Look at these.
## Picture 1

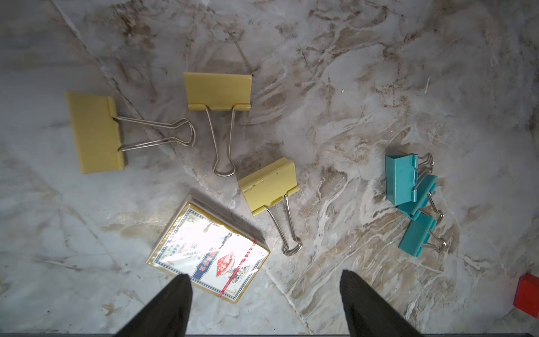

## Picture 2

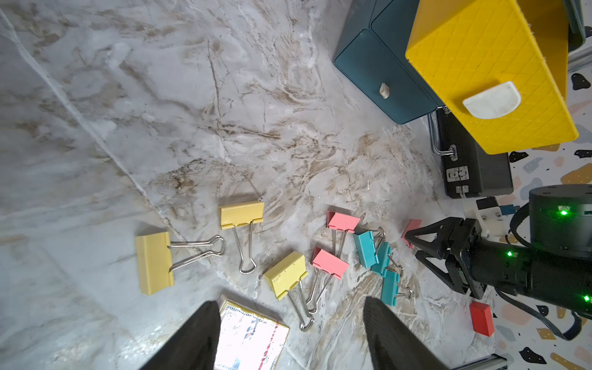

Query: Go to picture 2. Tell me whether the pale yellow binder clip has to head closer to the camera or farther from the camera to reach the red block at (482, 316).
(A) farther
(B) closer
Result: (A)
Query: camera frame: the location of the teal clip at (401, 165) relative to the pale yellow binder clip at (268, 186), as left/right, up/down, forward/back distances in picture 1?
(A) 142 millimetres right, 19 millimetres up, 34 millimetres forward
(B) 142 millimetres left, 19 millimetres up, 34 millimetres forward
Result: (A)
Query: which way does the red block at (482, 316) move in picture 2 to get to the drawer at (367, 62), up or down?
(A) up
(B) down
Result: (A)
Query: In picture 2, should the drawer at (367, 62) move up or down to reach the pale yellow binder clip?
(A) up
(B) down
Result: (B)
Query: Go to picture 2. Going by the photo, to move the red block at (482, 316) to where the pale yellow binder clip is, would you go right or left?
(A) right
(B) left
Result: (B)
